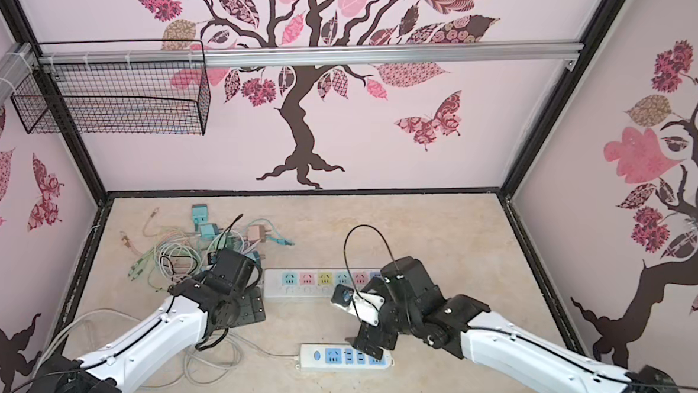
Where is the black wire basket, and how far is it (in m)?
(154, 87), 0.968 m
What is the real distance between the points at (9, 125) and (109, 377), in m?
0.667
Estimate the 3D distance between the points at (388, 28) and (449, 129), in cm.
35.2
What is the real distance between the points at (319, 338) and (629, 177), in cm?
70.3
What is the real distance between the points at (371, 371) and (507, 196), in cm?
72.6
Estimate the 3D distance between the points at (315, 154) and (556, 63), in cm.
61.1
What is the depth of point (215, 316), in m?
0.626
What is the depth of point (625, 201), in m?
0.858
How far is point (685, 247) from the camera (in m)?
0.729
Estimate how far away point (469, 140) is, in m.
1.182
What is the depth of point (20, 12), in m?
0.856
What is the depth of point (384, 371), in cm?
89.0
